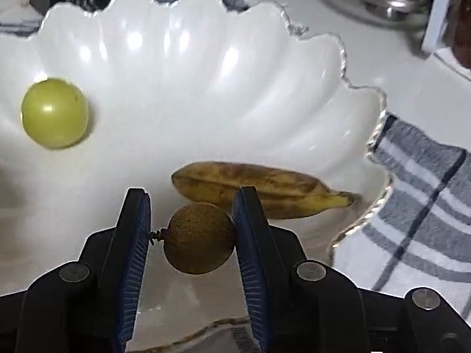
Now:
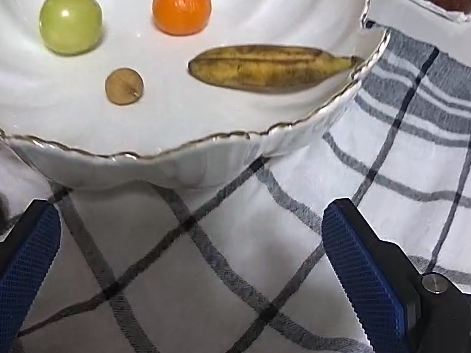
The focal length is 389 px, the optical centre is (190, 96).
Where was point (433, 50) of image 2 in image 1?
[461, 154]
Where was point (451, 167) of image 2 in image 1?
hidden
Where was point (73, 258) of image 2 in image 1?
out of view
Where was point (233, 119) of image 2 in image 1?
hidden
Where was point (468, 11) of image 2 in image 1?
out of view
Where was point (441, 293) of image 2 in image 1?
on the gripper
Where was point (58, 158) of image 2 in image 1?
out of view
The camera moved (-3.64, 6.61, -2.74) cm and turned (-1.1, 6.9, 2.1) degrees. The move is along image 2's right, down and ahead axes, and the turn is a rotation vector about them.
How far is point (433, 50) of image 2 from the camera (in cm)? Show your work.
In image 1: (461, 154)
Lens distortion: too large to triangulate
Depth by eye ≈ 26.3 cm
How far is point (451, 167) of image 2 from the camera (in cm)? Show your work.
In image 1: hidden, so can't triangulate
Depth by eye ≈ 20.2 cm
